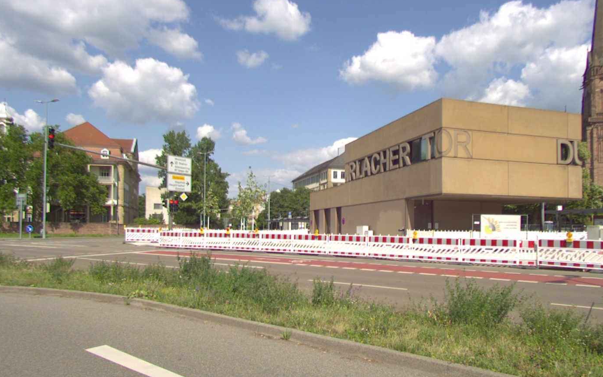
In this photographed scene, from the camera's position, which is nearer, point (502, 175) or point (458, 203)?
point (502, 175)

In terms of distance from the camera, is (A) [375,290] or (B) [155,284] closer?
(B) [155,284]

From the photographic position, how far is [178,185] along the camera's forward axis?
3006 centimetres

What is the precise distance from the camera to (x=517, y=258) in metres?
19.5

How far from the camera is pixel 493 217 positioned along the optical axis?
75.4ft

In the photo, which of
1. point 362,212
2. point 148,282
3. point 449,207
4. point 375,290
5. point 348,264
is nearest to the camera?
point 148,282

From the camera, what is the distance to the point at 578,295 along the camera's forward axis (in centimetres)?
900

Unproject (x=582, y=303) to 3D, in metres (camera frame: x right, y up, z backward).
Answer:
(5.45, -2.17, -8.17)

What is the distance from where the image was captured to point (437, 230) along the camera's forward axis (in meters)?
25.0

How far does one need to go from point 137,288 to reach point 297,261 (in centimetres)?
993

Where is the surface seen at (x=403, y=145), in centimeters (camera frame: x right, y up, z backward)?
(590, 238, -2520)

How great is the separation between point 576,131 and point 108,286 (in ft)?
81.4

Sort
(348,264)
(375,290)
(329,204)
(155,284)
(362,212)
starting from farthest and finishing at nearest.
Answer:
1. (329,204)
2. (362,212)
3. (348,264)
4. (375,290)
5. (155,284)

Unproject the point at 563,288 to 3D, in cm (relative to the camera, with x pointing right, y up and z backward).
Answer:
(622, -231, -1003)

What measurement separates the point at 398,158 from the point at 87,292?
804 inches

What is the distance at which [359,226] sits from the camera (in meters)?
30.6

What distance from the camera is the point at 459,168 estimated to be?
71.1 ft

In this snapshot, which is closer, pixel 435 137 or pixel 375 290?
pixel 375 290

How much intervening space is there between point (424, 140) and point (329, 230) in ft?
52.7

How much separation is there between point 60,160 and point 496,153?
74506 millimetres

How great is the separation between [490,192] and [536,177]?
3.12 m

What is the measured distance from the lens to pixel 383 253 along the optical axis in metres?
22.6

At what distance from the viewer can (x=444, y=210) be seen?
25.3 meters
